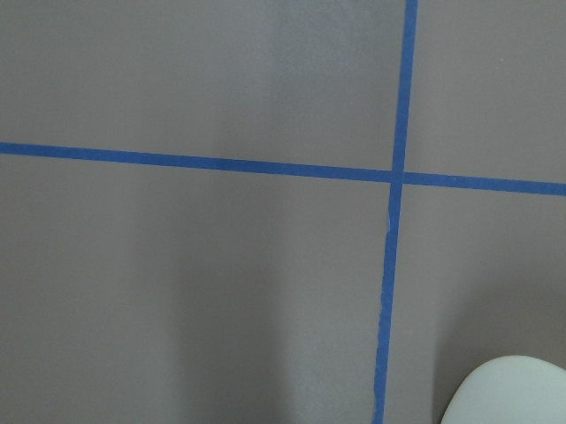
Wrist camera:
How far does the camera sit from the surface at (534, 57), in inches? ~13.3 inches.
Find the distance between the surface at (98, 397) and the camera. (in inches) ~13.9 inches.
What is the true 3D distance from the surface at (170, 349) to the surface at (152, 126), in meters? ~0.193 meters.
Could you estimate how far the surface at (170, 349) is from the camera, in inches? ~13.8 inches.
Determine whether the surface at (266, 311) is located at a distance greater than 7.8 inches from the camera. Yes.
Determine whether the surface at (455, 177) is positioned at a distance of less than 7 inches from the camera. No.
